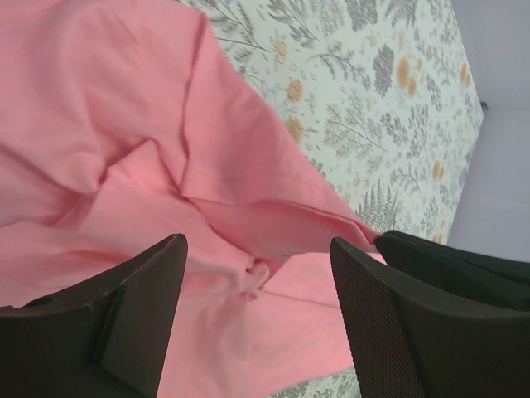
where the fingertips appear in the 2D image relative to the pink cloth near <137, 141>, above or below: Below.
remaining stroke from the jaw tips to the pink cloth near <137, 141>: 6.8 cm.
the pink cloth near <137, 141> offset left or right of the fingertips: 7.1 cm to the left.
